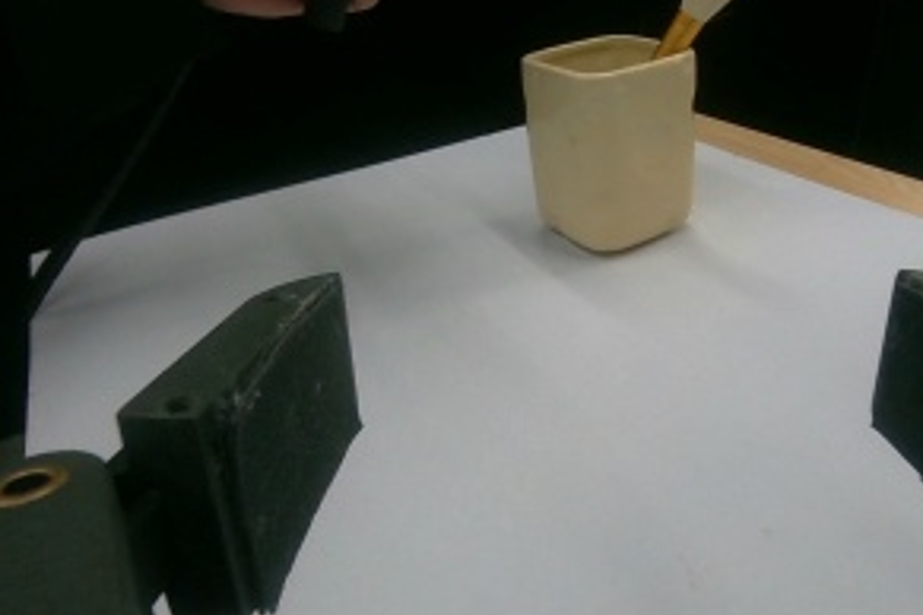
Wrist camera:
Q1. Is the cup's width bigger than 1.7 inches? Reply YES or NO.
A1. YES

